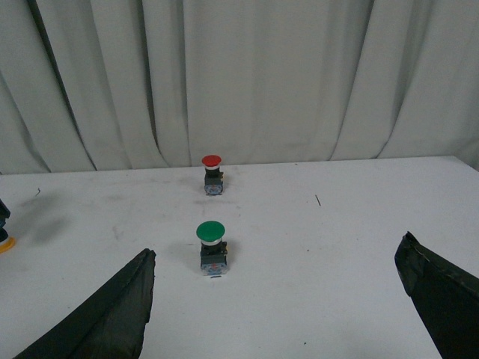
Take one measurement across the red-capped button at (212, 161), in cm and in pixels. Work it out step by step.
Actual span ≈ 3.6 cm
Edges: (202, 161), (221, 161)
Span in pixels = 221 - 202 = 19 px
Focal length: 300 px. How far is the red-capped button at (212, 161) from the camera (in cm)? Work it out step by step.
Distance = focal length × actual span / span in pixels = 300 × 3.6 / 19 = 56.8 cm
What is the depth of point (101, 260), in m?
0.459
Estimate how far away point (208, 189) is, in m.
0.597
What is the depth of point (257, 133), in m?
0.660
